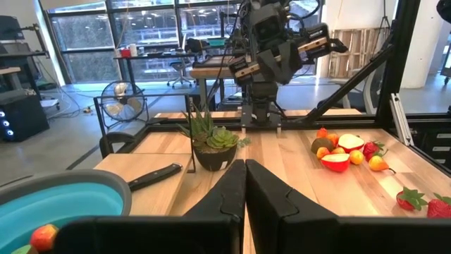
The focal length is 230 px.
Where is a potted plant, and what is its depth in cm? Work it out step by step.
Pixel: (216, 142)
Endpoints: (198, 159), (220, 128)
Apparent span = √((220 - 198)² + (159 - 128)²) = 38 px
Real span ≈ 8.8 cm
Distance from the camera = focal length × real span / apparent span = 230 × 8.8 / 38 = 53.3 cm
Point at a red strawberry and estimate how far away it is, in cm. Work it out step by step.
Pixel: (409, 200)
Endpoints: (409, 209), (414, 189)
Apparent span = √((414 - 409)² + (209 - 189)²) = 21 px
Real span ≈ 3.4 cm
Distance from the camera = focal length × real span / apparent span = 230 × 3.4 / 21 = 37.2 cm
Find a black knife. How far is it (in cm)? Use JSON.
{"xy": [156, 176], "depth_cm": 41.4}
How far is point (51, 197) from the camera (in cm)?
29.7
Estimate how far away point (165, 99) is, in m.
3.79
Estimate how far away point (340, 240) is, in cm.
3.5
